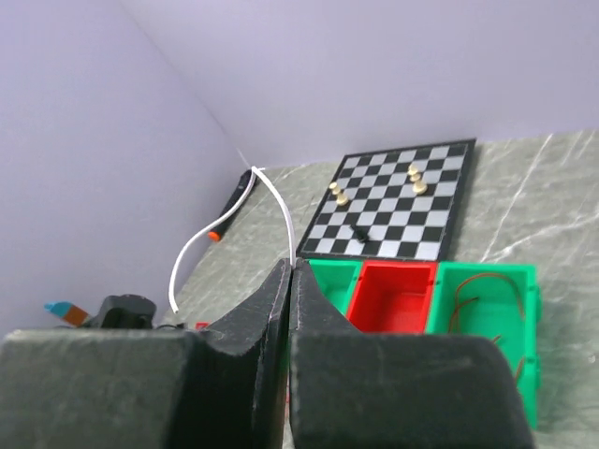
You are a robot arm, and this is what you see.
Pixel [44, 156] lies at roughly 75.2 cm from the camera.
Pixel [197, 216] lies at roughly 103.9 cm from the camera.
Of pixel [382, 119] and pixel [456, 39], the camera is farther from pixel [382, 119].
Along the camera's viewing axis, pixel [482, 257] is 58.4 cm out.
